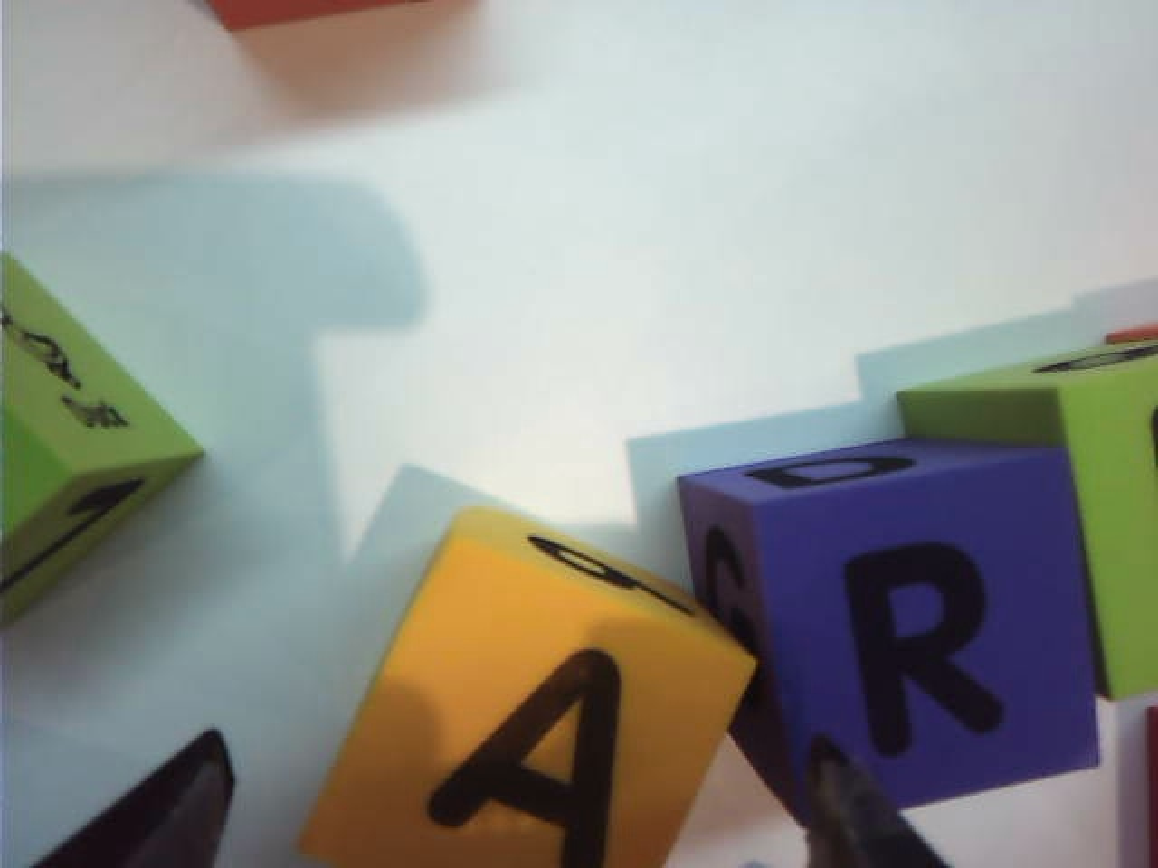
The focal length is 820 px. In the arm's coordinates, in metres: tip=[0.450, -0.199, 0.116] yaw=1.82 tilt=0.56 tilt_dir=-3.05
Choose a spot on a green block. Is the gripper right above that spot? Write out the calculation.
Green block: at (94, 447)
Where the gripper would land: (513, 710)
Gap right in the picture ≈ -0.061 m
Gap up in the picture ≈ 0.036 m
Picture right, in the arm's axes = (cos(yaw), sin(yaw)) = (cos(1.82), sin(1.82)) = (-0.247, 0.969)
Picture up, in the arm's axes = (-sin(yaw), cos(yaw)) = (-0.969, -0.247)
Move = gap right × picture right + gap up × picture up = -0.061 × (-0.247, 0.969) + 0.036 × (-0.969, -0.247) = (-0.020, -0.068) m
New position = tip + move = (0.450, -0.199) + (-0.020, -0.068) = (0.430, -0.267) m
Distance to move = √((-0.020)² + (-0.068)²) = 0.071 m
Lined up (within 0.02 m)? 0.071 ≥ 0.02, so no
